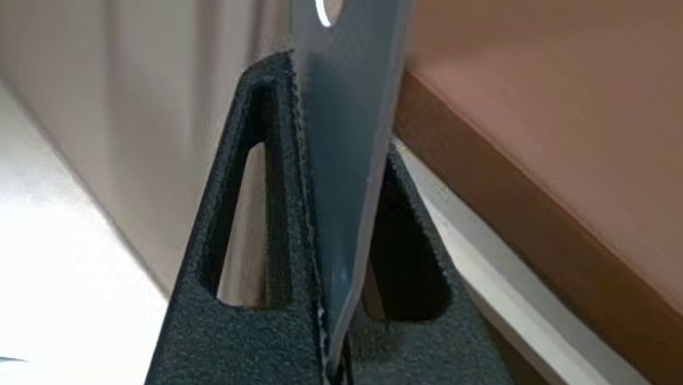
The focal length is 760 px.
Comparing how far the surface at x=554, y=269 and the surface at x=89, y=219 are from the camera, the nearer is the surface at x=554, y=269.
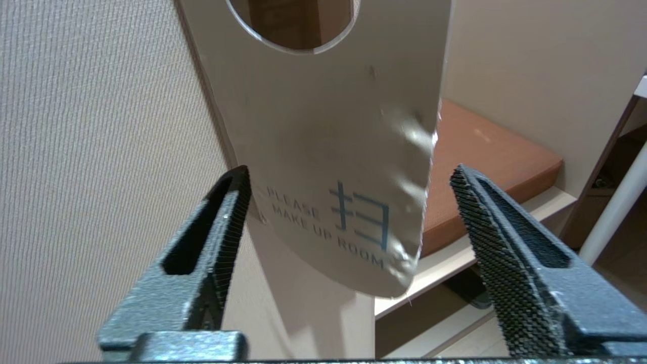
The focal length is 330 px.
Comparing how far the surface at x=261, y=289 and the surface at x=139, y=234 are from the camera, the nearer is the surface at x=139, y=234.
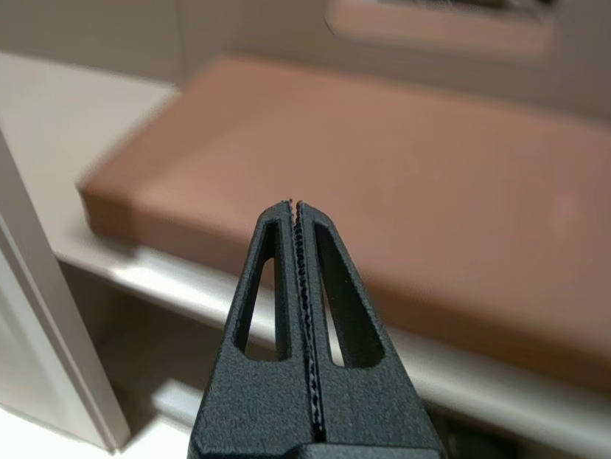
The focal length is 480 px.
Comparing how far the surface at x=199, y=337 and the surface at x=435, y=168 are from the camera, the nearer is the surface at x=435, y=168.
